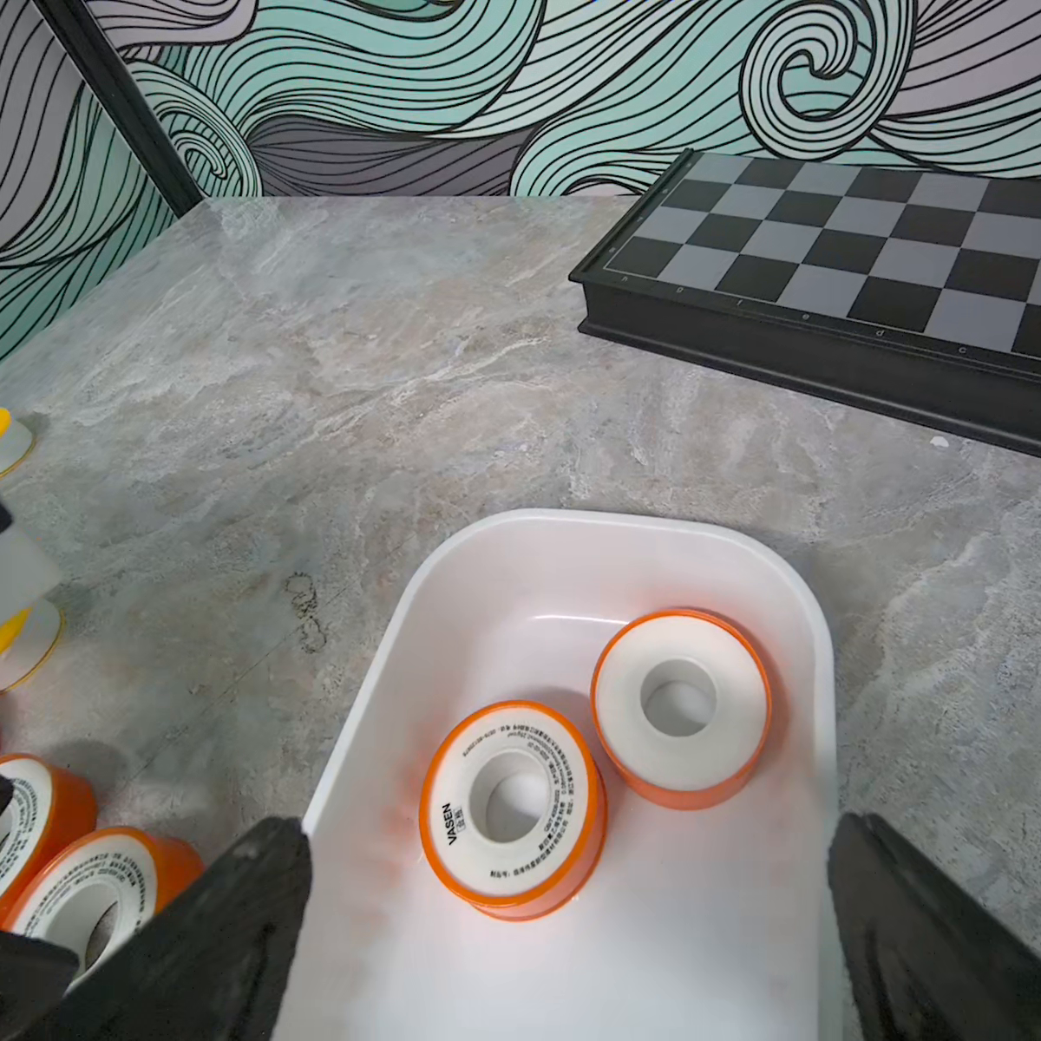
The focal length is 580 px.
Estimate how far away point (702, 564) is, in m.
0.238
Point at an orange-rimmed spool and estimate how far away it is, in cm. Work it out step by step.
Position in the image: (513, 804)
Opposite edges: (424, 850), (599, 774)
Size in pixels = √((599 - 424)² + (850 - 774)²) = 191 px
Physical size ≈ 7.0 cm
Distance = focal length × physical size / size in pixels = 580 × 7.0 / 191 = 21.3 cm
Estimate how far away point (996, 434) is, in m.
0.307
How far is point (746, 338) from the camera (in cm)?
35.6
